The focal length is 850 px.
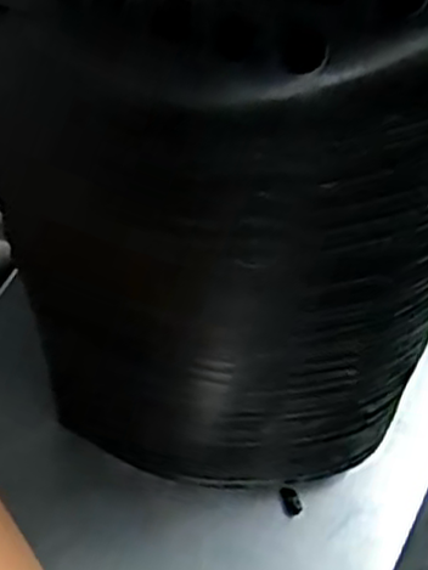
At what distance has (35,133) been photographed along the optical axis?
24.5 centimetres

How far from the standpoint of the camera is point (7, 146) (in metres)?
0.25

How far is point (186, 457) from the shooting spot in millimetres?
388

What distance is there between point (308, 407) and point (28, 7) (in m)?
0.19

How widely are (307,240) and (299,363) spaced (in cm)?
7.6

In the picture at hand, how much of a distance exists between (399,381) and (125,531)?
0.15 m

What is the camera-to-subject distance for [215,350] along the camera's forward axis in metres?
0.30

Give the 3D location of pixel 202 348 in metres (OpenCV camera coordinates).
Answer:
(-0.004, 0.022, 0.301)

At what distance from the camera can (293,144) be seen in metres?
0.22

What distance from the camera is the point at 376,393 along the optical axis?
344 mm

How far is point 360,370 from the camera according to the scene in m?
0.32

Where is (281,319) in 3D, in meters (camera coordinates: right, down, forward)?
(0.021, 0.011, 0.281)

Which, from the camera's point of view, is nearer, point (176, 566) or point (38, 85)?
point (38, 85)

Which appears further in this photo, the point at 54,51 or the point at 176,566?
the point at 176,566

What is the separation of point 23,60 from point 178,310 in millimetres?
96

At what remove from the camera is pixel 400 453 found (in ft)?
1.43

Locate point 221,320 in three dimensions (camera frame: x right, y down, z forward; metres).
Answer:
(0.002, 0.012, 0.280)

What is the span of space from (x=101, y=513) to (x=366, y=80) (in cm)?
25.7

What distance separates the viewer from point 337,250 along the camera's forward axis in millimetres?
249

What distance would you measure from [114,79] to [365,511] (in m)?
0.26
